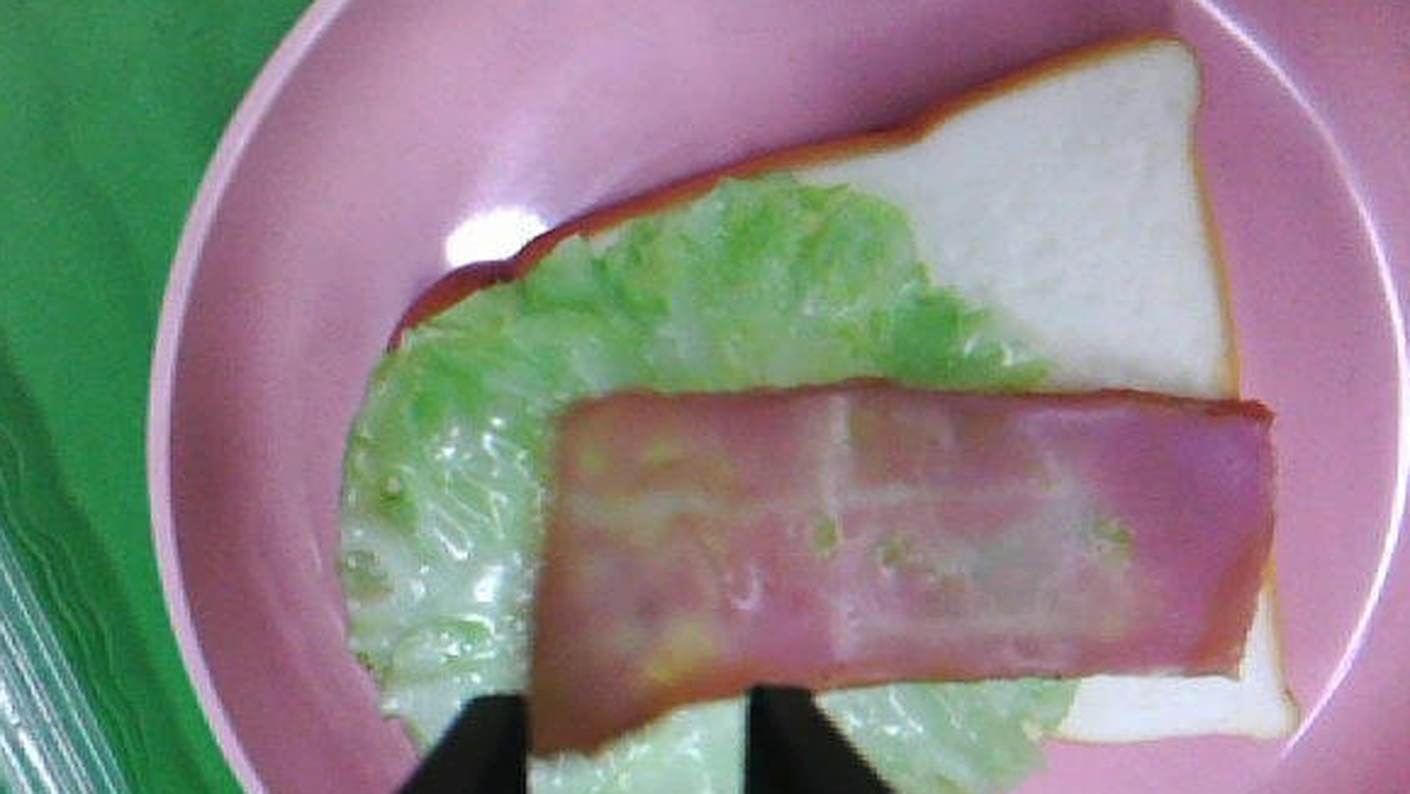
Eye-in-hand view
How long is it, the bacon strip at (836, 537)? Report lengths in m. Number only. 0.105
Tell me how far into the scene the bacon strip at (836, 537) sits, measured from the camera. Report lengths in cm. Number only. 16.8
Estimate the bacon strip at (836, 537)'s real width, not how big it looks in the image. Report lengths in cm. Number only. 4.2
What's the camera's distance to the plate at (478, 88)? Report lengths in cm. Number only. 17.9
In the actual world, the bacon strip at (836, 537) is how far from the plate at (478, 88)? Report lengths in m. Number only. 0.084
